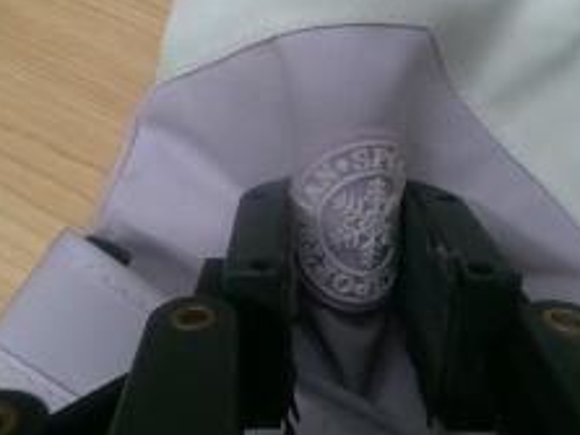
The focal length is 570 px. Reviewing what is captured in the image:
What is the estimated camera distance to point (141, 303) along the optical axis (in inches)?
3.61

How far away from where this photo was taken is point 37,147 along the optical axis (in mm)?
188

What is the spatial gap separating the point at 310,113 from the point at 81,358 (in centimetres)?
5.4

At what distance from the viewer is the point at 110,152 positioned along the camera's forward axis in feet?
0.599

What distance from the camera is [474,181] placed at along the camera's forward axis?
108mm

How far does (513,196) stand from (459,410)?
4.7 cm

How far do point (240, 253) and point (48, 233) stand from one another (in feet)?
0.396

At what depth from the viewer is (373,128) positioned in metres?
0.092

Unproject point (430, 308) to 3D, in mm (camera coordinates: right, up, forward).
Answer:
(20, -13, 80)

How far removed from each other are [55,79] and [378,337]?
0.505 ft

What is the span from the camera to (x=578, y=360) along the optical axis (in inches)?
2.42

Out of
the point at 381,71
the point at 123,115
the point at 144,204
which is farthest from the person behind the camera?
the point at 123,115

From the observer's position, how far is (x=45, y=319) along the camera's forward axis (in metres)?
0.091

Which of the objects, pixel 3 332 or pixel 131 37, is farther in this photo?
pixel 131 37

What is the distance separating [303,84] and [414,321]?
0.137 feet

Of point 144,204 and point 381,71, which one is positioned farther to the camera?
point 144,204

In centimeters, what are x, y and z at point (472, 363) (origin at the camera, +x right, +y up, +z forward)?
(2.4, -1.9, 7.5)

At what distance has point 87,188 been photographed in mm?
180

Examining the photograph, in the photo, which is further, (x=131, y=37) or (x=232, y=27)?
(x=131, y=37)

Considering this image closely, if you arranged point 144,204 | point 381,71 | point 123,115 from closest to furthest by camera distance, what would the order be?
point 381,71, point 144,204, point 123,115

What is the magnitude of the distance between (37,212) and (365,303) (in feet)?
0.422

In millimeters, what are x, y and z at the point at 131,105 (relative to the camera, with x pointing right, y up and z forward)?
(-52, 37, 186)

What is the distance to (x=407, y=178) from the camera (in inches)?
4.31
